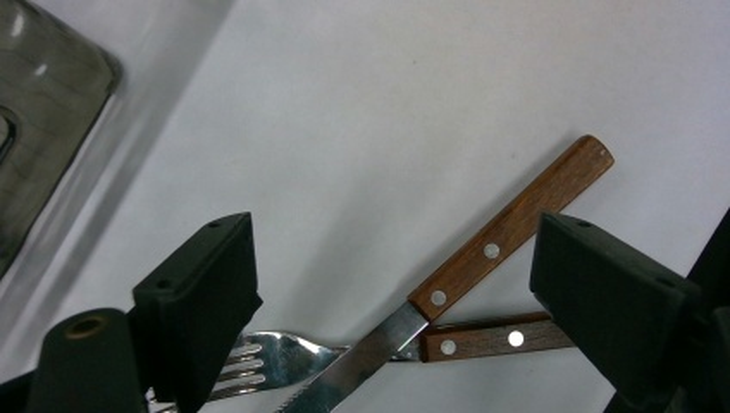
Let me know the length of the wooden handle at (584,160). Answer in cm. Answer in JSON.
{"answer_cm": 9.6}
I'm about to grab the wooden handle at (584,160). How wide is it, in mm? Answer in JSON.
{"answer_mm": 15}
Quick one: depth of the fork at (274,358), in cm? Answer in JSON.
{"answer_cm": 15.2}
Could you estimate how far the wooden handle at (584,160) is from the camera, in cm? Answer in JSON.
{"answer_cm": 14.6}
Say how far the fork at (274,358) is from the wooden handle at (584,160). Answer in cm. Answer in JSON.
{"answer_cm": 14.7}
